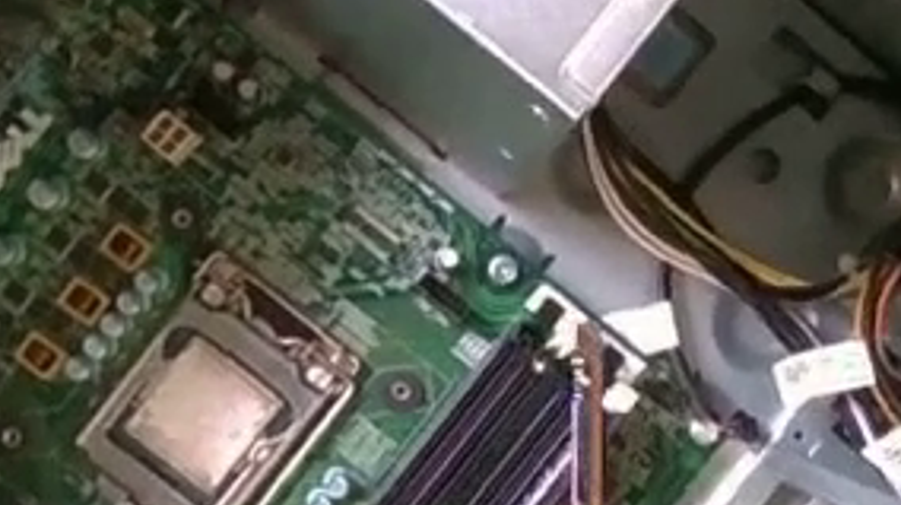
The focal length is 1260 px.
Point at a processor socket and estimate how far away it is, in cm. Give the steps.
Position in the image: (239, 385)
Edges: (145, 356), (293, 465)
Span in the image = √((293 − 145)² + (465 − 356)²) = 184 px
Physical span ≈ 4.9 cm
Distance from the camera = focal length × physical span / span in the image = 1260 × 4.9 / 184 = 33.6 cm
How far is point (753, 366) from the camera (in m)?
0.364
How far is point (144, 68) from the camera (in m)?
0.333
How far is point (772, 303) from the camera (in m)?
0.348
